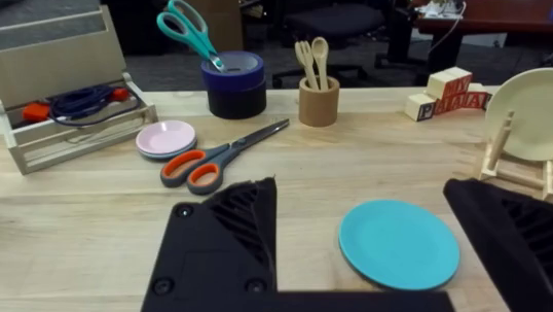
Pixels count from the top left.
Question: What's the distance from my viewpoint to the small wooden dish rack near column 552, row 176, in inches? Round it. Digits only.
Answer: 17

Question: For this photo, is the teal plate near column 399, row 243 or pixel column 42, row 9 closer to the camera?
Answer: teal plate near column 399, row 243

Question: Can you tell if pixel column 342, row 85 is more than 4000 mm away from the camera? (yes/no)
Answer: No

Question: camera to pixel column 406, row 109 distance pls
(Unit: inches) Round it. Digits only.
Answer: 23

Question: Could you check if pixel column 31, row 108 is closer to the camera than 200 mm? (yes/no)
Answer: No

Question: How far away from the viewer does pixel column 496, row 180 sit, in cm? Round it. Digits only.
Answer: 45

